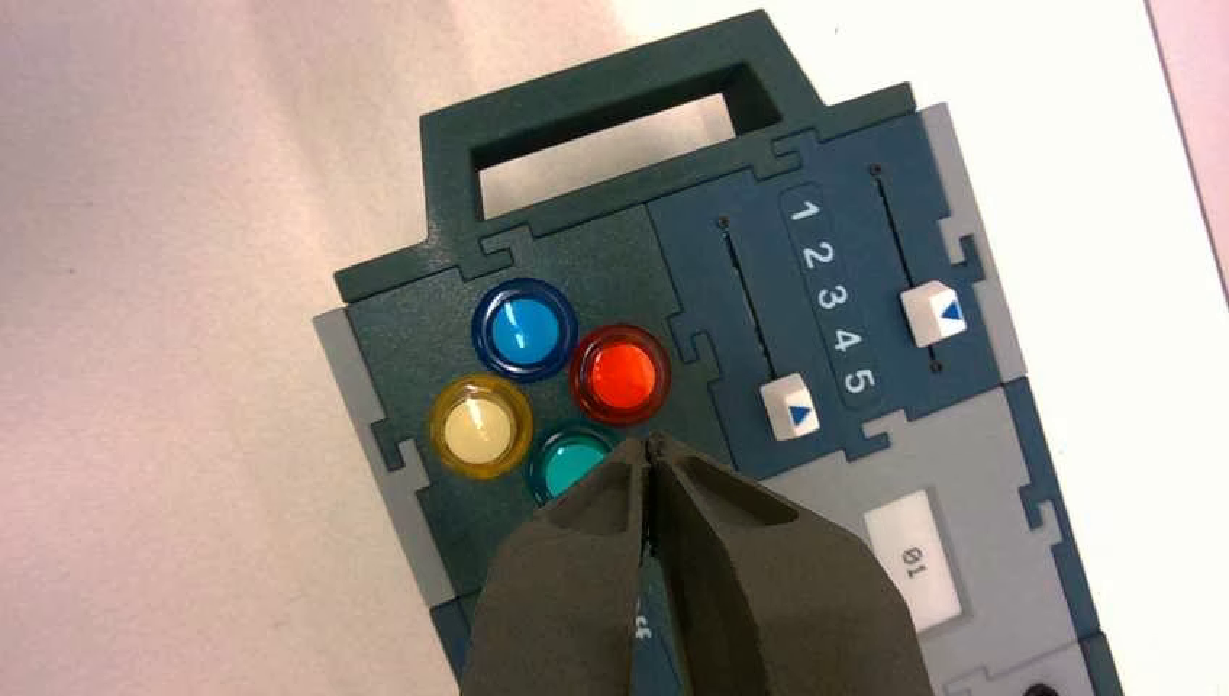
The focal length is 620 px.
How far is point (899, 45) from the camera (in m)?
0.30
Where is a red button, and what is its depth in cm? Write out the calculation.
Location: (622, 373)
Endpoints: (619, 324), (619, 427)
Size in pixels = 427 − 324 = 103 px
Physical size ≈ 3.3 cm
Distance from the camera = focal length × physical size ÷ size in pixels = 620 × 3.3 ÷ 103 = 19.9 cm
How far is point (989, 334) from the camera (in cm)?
21.6
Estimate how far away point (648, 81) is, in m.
0.20
